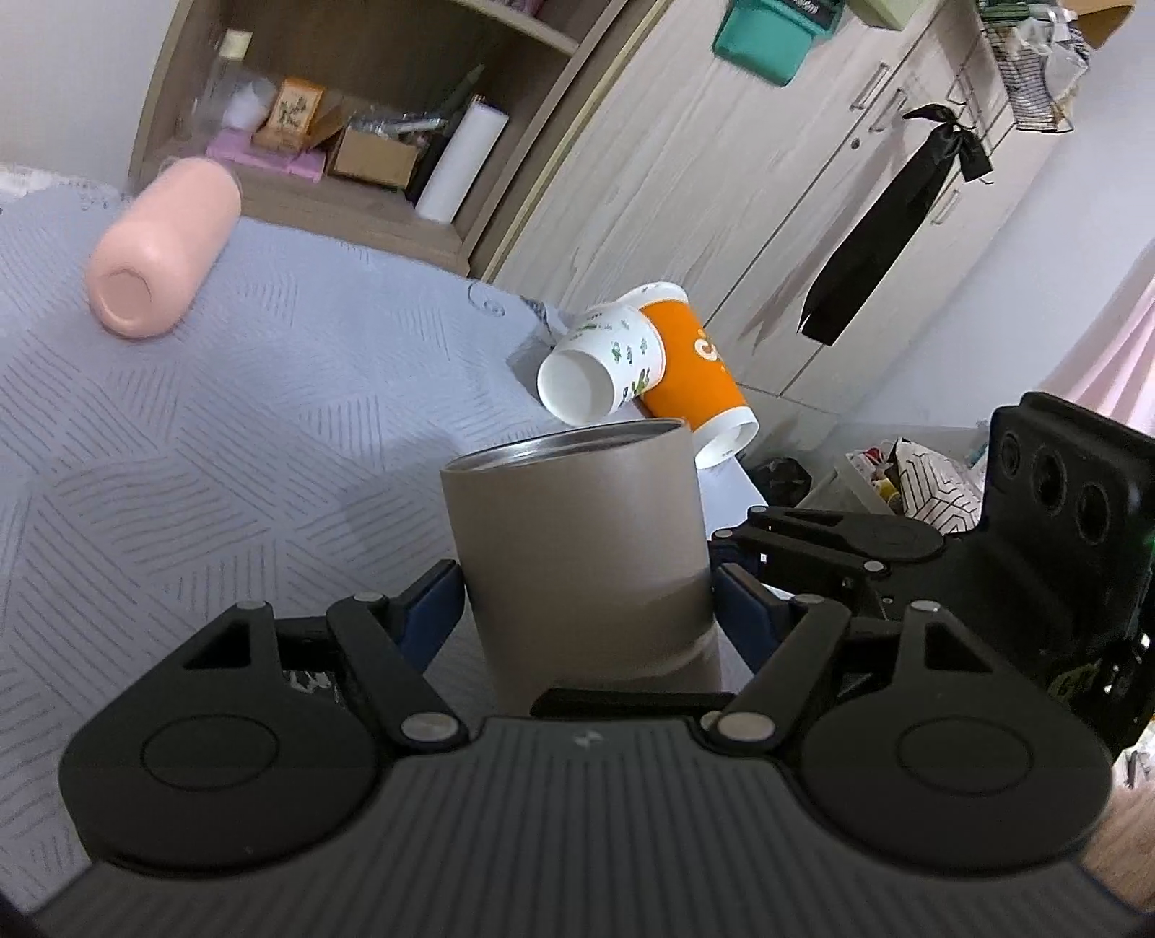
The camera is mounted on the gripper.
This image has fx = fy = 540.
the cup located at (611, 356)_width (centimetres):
5.7
